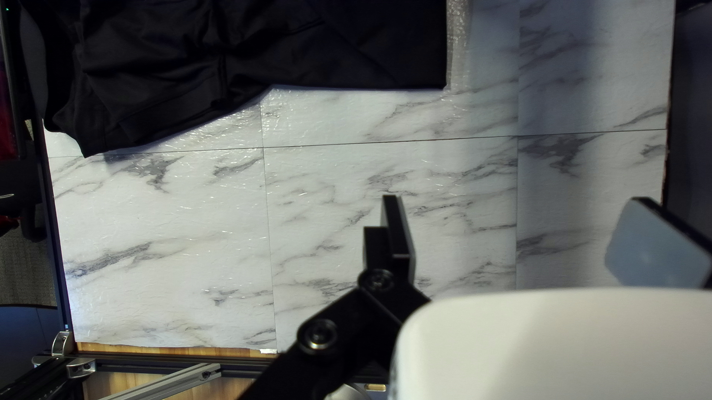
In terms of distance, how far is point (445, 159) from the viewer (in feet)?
1.528

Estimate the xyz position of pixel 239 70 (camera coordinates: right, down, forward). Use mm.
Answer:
(-126, -153, 458)

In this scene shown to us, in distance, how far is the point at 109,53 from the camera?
1.505ft

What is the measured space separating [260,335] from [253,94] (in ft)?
1.033

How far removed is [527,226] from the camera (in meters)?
0.464

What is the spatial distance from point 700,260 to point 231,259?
1.587ft

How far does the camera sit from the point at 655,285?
0.406 feet

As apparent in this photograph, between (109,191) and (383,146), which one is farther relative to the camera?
(109,191)

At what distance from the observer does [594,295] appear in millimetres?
76

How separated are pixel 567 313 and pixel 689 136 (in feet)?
1.626

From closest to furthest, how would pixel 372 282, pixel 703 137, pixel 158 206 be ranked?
pixel 372 282 < pixel 703 137 < pixel 158 206

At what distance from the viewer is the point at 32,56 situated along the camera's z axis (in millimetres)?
487

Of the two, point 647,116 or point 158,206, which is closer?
point 647,116

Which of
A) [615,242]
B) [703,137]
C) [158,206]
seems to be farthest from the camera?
[158,206]

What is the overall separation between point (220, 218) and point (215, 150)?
8.9cm

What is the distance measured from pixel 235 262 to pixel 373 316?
17.79 inches

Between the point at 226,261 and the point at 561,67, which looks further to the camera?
the point at 226,261

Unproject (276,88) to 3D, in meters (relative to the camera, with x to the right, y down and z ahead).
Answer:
(-0.087, -0.138, 0.480)

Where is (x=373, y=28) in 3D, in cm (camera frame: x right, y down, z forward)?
(3.0, -19.7, 44.6)

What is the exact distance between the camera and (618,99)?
434mm

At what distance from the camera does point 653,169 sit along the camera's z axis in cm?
43.8

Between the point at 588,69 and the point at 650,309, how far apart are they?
1.478 ft

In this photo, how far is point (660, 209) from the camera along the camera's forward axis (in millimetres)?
128
